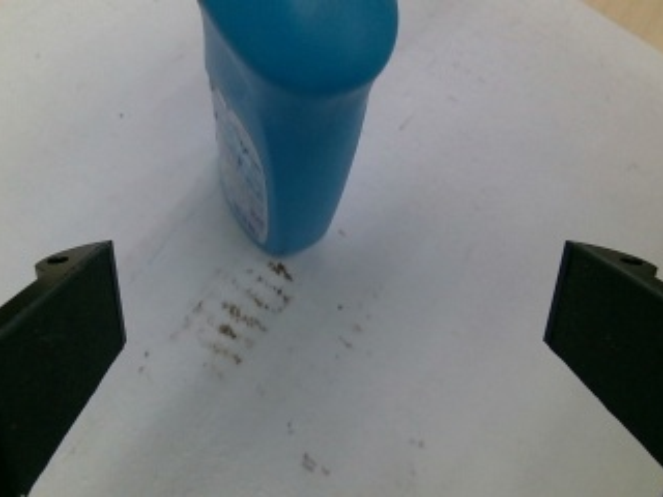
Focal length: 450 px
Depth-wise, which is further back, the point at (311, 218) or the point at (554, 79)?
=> The point at (554, 79)
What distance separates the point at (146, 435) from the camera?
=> Roughly 8.8 in
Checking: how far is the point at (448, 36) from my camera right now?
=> Roughly 13.0 in
